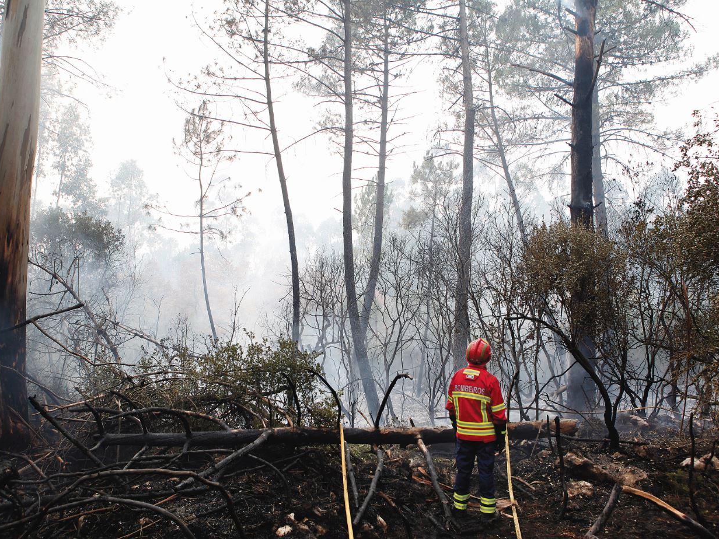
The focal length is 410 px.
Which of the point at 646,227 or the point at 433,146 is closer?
the point at 646,227

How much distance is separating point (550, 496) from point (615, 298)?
4.07 m

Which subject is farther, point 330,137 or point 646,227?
point 330,137

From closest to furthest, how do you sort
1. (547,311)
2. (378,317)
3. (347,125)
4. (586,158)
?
(547,311) < (586,158) < (347,125) < (378,317)

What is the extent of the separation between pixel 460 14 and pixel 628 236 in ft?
32.6

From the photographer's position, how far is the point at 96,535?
9.43 ft

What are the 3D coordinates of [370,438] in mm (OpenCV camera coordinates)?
(122, 1820, 4371)

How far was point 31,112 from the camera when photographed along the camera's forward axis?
18.8 feet

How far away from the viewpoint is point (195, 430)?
15.2 ft

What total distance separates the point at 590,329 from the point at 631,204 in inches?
148

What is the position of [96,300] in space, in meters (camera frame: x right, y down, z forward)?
(-11.03, 1.28, 17.16)

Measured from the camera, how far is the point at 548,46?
18.5 meters

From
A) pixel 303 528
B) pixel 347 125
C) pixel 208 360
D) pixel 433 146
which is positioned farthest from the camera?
pixel 433 146

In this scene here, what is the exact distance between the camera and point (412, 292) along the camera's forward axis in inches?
589

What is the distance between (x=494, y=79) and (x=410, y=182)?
36.2 ft

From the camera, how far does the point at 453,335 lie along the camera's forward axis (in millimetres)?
12831

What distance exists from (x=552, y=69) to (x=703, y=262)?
17298mm

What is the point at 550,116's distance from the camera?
17.7 m

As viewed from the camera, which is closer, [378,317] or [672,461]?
[672,461]

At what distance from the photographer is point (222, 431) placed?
3855 millimetres

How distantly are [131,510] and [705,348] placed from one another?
5938 mm

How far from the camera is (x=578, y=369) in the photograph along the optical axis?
30.1 feet

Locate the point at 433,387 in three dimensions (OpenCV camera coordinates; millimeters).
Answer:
(2423, 3826, 13234)
